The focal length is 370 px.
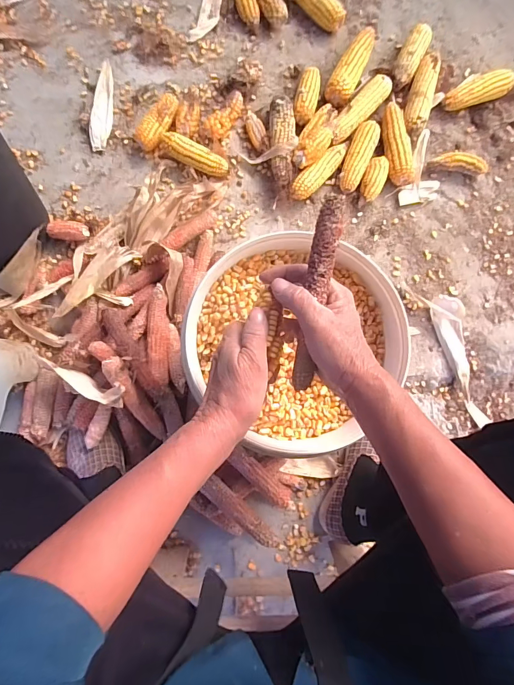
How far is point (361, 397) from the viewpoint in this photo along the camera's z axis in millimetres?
295

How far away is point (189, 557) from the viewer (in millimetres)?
626

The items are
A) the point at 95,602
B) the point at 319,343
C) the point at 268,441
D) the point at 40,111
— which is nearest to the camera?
the point at 95,602

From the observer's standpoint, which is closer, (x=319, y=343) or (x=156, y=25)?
(x=319, y=343)

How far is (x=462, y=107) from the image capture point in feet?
2.452

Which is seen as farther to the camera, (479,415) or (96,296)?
(479,415)

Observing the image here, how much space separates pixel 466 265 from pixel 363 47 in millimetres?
486

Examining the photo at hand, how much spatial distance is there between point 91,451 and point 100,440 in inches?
0.89

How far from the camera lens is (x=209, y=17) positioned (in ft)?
2.518

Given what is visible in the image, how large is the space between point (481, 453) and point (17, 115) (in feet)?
3.054

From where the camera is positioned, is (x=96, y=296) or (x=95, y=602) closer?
(x=95, y=602)

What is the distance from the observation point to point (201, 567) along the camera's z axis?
62.6cm

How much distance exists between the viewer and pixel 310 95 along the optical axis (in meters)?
0.716

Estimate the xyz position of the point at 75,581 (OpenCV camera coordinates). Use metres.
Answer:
(-0.108, 0.143, 0.220)

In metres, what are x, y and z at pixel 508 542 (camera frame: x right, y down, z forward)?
(0.165, 0.131, 0.241)

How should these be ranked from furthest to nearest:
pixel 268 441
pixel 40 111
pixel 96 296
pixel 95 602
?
pixel 40 111 > pixel 96 296 > pixel 268 441 > pixel 95 602

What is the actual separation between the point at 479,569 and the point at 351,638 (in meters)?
0.165

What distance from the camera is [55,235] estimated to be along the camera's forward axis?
25.52 inches

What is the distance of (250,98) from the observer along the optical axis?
0.738m

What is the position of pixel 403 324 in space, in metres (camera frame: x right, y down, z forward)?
(0.171, -0.022, 0.429)

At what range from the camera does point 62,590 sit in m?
0.215

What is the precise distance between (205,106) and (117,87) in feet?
0.582

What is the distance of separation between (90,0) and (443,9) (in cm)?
75.9
